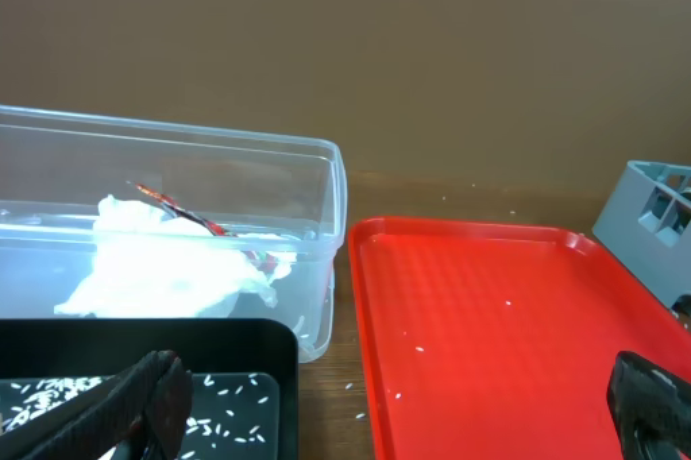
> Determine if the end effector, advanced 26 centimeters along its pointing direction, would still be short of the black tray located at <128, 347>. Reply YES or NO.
NO
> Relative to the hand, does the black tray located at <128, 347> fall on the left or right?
Left
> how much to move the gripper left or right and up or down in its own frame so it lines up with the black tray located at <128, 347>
Left by 16.8 centimeters, then down by 11.8 centimeters
